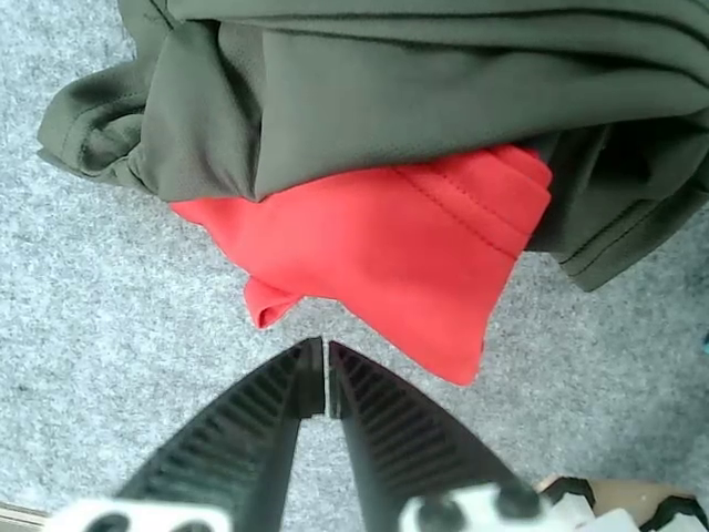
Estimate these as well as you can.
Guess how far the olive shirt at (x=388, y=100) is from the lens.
Somewhere near 13 cm.
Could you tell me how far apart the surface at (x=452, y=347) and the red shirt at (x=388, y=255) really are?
That's roughly 3 cm.
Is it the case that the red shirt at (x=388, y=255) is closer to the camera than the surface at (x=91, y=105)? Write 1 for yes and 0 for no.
1
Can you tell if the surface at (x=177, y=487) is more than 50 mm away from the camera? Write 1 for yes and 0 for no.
1
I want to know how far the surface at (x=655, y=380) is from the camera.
23 cm or so.
